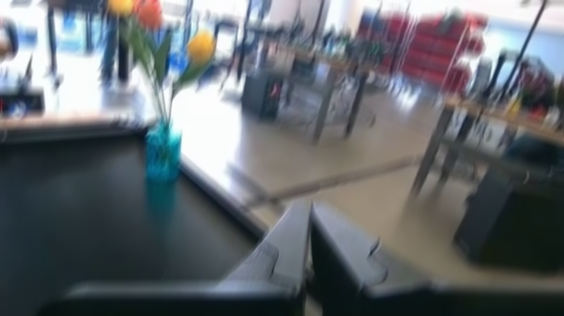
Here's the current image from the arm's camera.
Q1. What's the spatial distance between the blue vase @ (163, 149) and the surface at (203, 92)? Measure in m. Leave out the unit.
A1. 3.89

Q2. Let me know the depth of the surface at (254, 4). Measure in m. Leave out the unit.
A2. 3.97

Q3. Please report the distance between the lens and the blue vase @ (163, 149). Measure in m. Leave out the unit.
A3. 0.62

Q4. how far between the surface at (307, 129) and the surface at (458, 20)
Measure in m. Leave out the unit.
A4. 3.53

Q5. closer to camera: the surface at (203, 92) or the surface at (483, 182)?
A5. surface at (483, 182)

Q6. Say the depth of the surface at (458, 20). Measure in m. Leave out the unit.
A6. 5.32

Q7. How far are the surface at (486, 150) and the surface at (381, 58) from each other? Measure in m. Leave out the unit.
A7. 1.76

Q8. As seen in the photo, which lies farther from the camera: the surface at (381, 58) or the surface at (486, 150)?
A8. surface at (381, 58)

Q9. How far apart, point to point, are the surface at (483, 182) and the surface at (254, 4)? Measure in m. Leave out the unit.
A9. 3.20

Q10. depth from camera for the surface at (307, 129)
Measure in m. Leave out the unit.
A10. 3.79

